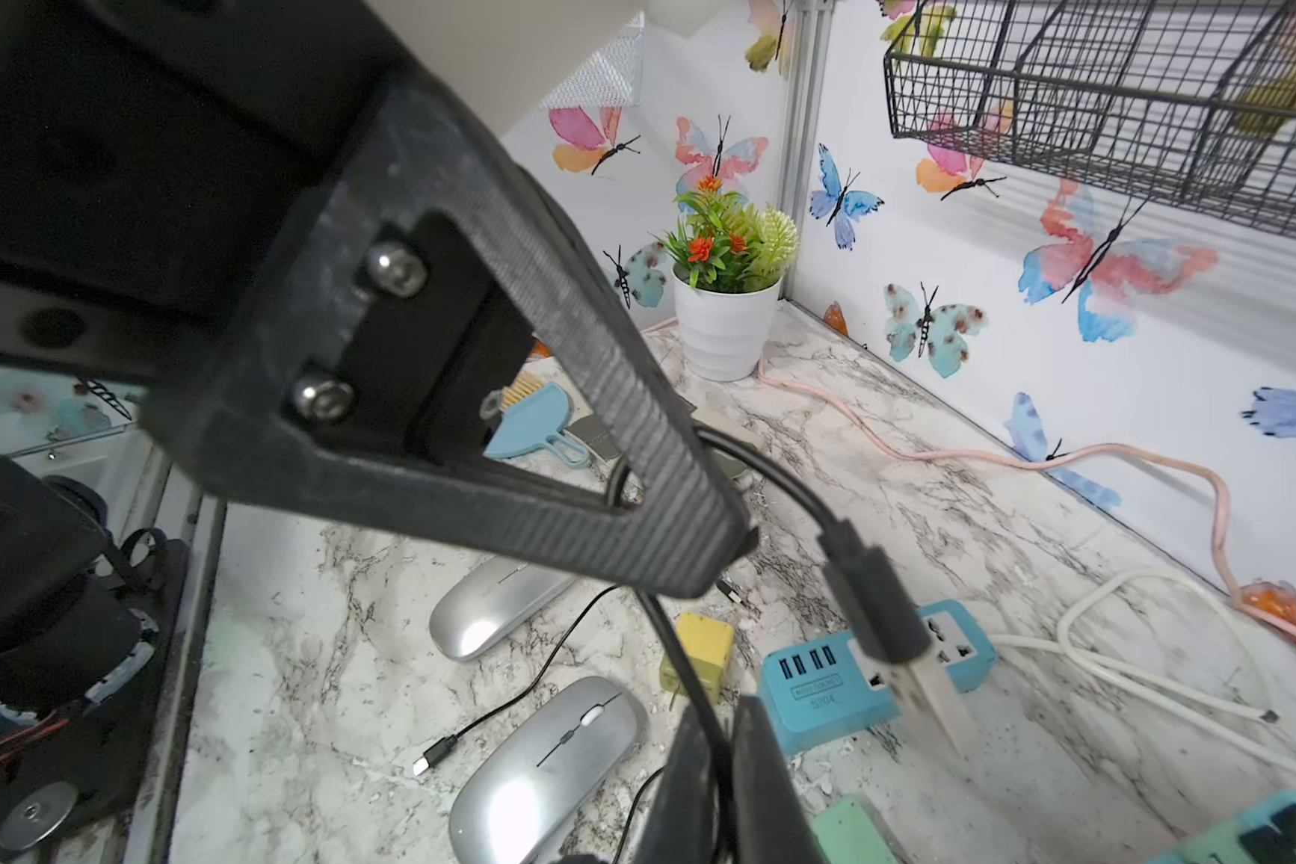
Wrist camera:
camera-to-silver mouse at [534, 782] distance:
278 mm.
gripper opening for the silver mouse at [534, 782]:
56 mm.
